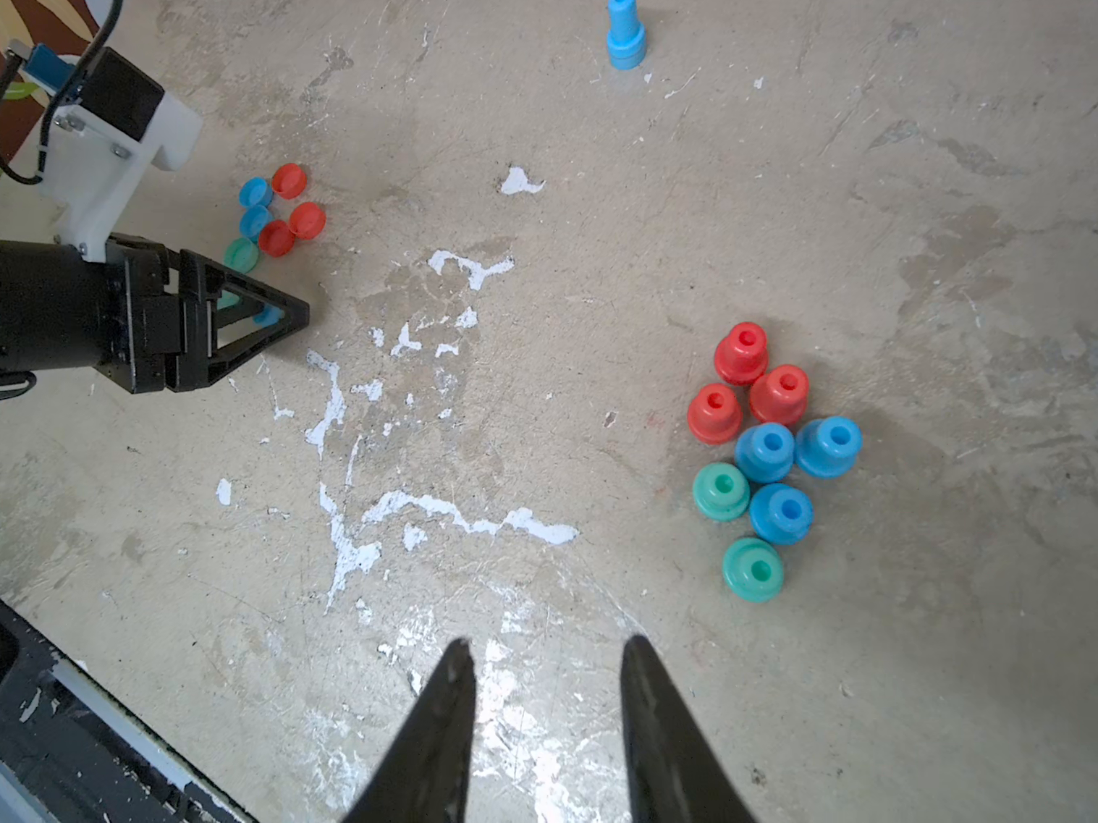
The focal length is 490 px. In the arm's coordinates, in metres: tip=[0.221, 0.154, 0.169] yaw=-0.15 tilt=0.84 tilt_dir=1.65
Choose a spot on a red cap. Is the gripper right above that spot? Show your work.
Red cap: at (712, 417)
Going straight down, the gripper lands at: (624, 614)
Gap right in the image ≈ 0.047 m
Gap up in the image ≈ 0.081 m
Image right, in the arm's axes = (cos(yaw), sin(yaw)) = (cos(-0.15), sin(-0.15)) = (0.989, -0.149)
Image up, in the arm's axes = (-sin(yaw), cos(yaw)) = (0.149, 0.989)
Move = gap right × image right + gap up × image up = 0.047 × (0.989, -0.149) + 0.081 × (0.149, 0.989) = (0.059, 0.073) m
New position = tip + move = (0.221, 0.154) + (0.059, 0.073) = (0.280, 0.227) m
Distance to move = √(0.059² + 0.073²) = 0.094 m
Lined up (within 0.02 m)? 0.094 ≥ 0.02, so no
